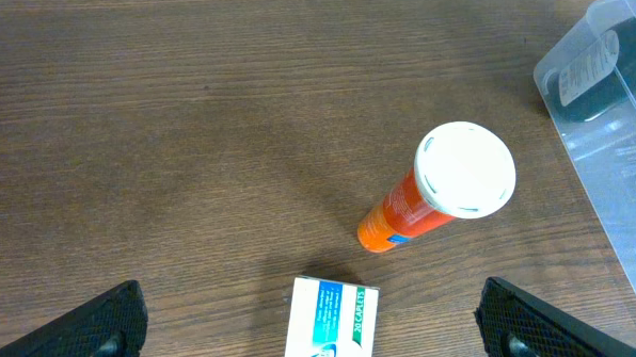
Input: The point at 233,325 from the point at 311,144, distance?
(a) 13.8 cm
(b) 20.6 cm
Output: (a) 13.8 cm
Input: Can you estimate how far the point at 334,298 is from the point at 89,50?
(a) 8.1 cm
(b) 4.3 cm
(c) 27.8 cm
(d) 15.0 cm
Output: (c) 27.8 cm
Input: How far back from the lens is the point at 466,179?
(a) 16.9 cm
(b) 11.6 cm
Output: (b) 11.6 cm
Input: Which is nearer to us in this shot, the point at 89,50 or the point at 233,325?
(a) the point at 89,50
(b) the point at 233,325
Output: (b) the point at 233,325
